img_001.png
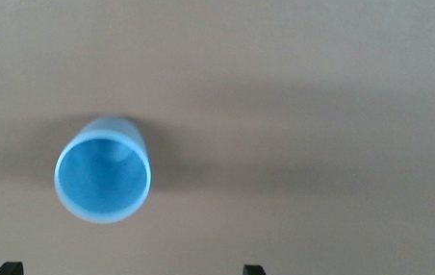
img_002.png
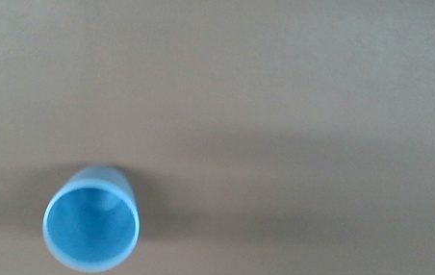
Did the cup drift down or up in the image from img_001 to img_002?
Down
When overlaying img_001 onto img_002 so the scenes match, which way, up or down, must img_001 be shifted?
Down
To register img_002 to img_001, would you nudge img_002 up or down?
Up
